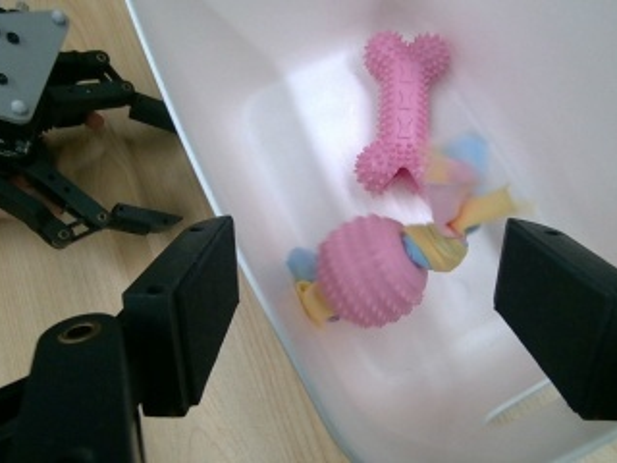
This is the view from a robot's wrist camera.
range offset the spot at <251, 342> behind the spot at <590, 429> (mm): 174
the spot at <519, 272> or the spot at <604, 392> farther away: spot at <519, 272>
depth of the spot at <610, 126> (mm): 191
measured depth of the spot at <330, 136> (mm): 294
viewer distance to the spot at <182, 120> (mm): 150
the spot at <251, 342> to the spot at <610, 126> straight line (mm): 228
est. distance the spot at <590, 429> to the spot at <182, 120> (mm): 149
